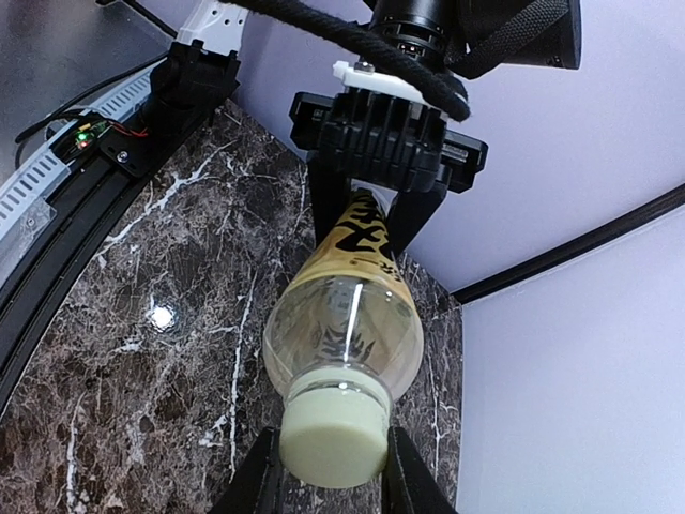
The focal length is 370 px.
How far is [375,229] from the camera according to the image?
15.2 cm

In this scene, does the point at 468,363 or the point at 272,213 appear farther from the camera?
the point at 468,363

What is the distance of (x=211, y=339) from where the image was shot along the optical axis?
0.389m

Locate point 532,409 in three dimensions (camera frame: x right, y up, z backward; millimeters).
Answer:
(392, -297, -604)

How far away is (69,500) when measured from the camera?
0.699ft

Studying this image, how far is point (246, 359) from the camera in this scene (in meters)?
0.411

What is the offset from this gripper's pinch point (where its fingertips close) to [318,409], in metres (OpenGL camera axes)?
(-0.004, 0.015, 0.010)

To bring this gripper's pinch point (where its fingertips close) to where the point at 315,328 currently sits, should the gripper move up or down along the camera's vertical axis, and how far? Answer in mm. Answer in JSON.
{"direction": "up", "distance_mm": 31}

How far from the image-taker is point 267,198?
0.541 metres

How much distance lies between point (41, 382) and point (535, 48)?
42.9 cm

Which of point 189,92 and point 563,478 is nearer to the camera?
point 189,92

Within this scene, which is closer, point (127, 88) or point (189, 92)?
point (189, 92)

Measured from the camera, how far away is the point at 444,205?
71.6 cm

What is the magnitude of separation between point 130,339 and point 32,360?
104 mm

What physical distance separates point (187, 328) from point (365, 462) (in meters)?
0.335

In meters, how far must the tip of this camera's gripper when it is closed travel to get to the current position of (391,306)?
0.045

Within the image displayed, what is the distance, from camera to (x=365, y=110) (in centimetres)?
9.7

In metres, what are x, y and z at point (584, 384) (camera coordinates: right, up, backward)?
(0.475, -0.239, -0.549)

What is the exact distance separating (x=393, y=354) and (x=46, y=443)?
0.319 meters

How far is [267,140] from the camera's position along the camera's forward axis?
597 mm

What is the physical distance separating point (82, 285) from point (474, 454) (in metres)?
0.730

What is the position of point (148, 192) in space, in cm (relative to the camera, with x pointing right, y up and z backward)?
(-22.2, 7.9, -40.0)

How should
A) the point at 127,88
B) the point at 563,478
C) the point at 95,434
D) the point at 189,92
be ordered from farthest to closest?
the point at 563,478 > the point at 127,88 > the point at 189,92 > the point at 95,434

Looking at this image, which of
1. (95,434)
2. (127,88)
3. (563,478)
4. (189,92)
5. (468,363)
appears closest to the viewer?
(95,434)

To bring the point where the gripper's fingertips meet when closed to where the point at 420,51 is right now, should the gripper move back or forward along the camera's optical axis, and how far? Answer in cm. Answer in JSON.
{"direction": "forward", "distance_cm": 7.0}

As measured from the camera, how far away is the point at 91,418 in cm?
26.3

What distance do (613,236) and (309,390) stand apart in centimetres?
85.1
